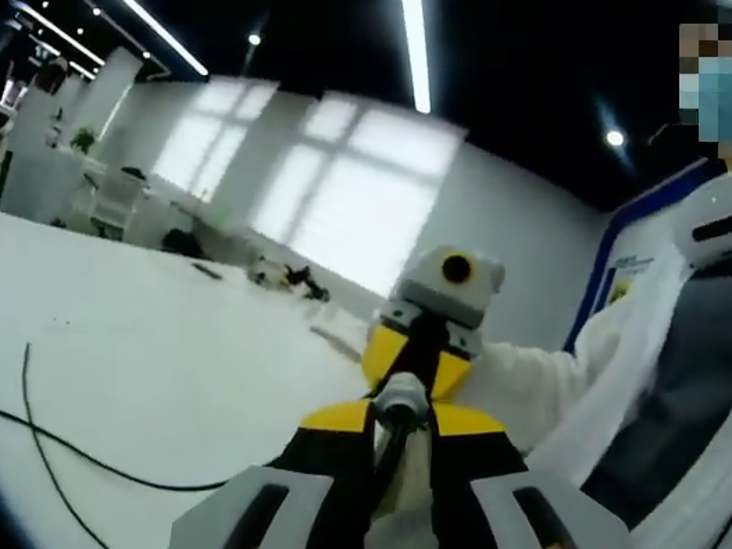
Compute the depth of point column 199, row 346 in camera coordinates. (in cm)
Around 63.4cm.
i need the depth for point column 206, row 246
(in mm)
Around 2338mm.
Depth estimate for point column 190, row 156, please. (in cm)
Around 299.4cm.
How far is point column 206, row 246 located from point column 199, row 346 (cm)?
Around 202.5cm.
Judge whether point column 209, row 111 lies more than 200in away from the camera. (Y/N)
N.
